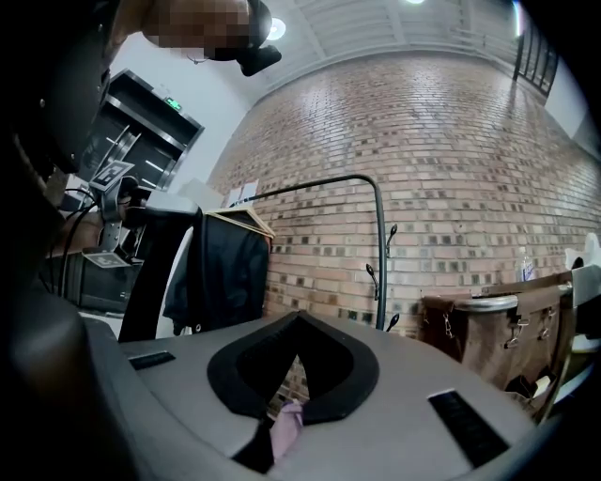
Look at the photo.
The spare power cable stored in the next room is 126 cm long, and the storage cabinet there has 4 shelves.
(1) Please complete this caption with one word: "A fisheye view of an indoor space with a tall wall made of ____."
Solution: Brick
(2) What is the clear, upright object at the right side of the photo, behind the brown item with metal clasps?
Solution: It is a clear bottle.
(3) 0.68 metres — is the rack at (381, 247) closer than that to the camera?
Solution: yes
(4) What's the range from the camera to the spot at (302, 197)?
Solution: 0.988 metres
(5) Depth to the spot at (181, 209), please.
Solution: 0.171 metres
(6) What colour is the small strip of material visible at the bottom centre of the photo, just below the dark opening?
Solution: Pale purple or pink
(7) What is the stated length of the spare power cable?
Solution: 126 cm
